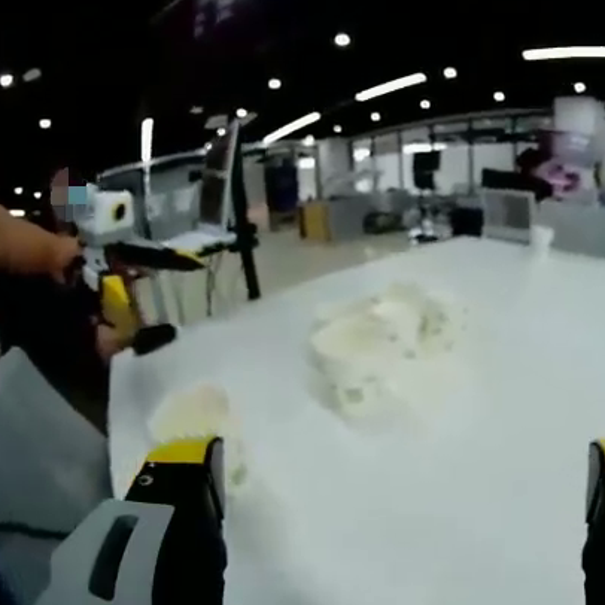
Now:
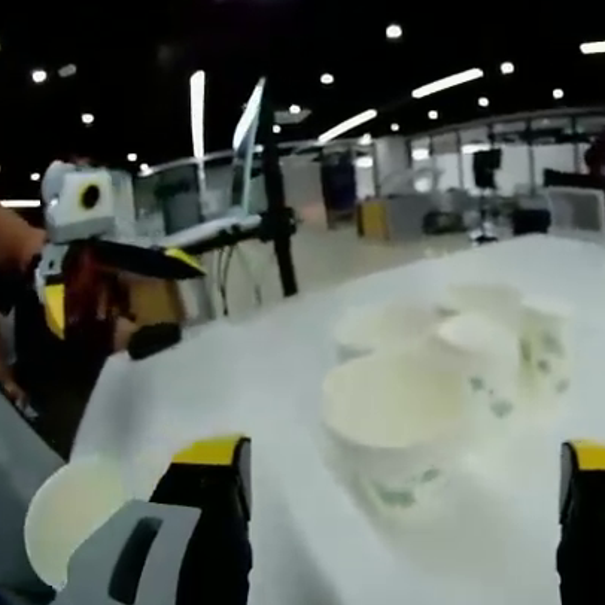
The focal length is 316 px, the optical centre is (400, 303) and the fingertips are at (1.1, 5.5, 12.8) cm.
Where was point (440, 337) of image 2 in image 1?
[388, 334]
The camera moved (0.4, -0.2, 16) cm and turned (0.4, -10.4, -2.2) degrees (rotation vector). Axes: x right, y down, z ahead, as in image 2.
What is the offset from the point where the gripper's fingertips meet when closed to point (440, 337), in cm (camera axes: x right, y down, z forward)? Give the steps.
Match in image 1: (388, 334)
Lens distortion: small
Without the rotation = (388, 334) rotated by (-0.4, 10.4, 2.2) degrees = (444, 337)
Shift in x = 444 - 440 = 4 px, too small to triangulate
Estimated depth ≈ 19.1 cm
Right of the camera = (x - centre x) · depth / focal length = (440 - 400) · 19.1 / 316 = 2.4 cm
Down from the camera = (y - centre y) · depth / focal length = (337 - 303) · 19.1 / 316 = 2.1 cm
Offset = (right, down, depth) - fingertips = (2.4, 2.1, 19.1) - (1.1, 5.5, 12.8) = (1.3, -3.4, 6.3) cm
Between the fingers? no
